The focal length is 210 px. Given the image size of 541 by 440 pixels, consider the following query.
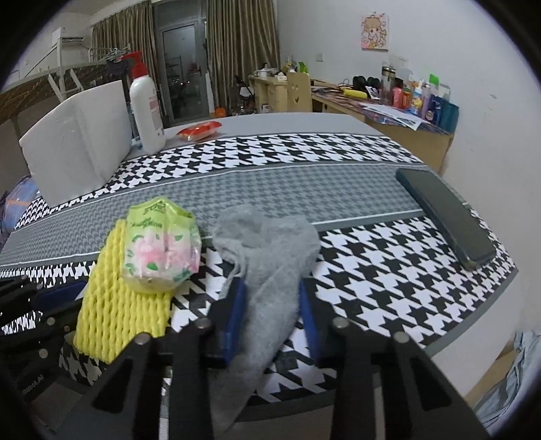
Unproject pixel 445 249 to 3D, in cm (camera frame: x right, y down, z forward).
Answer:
(16.7, 1.8, 14.5)

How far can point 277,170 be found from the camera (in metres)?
0.236

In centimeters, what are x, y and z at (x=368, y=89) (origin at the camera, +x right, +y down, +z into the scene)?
(53.4, -77.1, 84.3)

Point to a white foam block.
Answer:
[80, 149]

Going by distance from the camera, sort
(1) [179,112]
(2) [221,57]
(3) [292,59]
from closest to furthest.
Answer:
(3) [292,59] < (2) [221,57] < (1) [179,112]

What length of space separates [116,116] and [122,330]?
367 millimetres

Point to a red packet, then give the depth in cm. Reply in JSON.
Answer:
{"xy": [200, 130], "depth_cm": 30.6}

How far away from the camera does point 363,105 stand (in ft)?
2.114

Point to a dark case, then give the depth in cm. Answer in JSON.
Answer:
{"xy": [446, 216], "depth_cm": 15.9}

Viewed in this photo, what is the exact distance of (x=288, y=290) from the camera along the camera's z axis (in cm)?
11.5

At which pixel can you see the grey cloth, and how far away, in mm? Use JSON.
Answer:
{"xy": [270, 250], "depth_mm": 134}

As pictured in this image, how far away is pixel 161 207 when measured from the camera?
0.136 metres

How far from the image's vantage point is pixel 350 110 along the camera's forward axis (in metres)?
0.566

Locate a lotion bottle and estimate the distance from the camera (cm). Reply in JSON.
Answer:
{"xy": [146, 105], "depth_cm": 24.3}

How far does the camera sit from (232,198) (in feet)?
0.645

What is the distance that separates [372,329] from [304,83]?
1043 mm

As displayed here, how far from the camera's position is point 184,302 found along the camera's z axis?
0.396 feet

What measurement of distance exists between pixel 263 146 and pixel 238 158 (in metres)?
0.053

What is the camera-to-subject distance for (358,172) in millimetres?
237

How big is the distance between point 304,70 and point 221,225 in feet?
8.449

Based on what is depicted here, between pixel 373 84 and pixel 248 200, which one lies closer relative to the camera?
pixel 248 200

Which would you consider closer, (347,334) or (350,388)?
(350,388)
